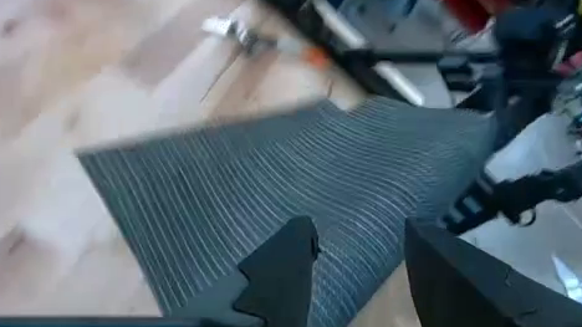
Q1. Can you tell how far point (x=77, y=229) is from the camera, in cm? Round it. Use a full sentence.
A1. Point (x=77, y=229) is at a depth of 30 cm.

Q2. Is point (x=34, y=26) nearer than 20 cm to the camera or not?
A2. no

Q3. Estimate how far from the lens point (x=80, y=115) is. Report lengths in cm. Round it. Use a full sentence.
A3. Relative to the camera, point (x=80, y=115) sits at a depth of 35 cm.

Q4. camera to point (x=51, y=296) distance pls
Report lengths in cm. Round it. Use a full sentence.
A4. Measured from the camera, point (x=51, y=296) is 27 cm away.

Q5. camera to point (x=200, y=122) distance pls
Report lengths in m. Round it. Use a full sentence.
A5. The camera sees point (x=200, y=122) at a depth of 0.43 m.

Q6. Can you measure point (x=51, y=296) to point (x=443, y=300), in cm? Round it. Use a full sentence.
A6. The straight-line distance between point (x=51, y=296) and point (x=443, y=300) is 27 cm.

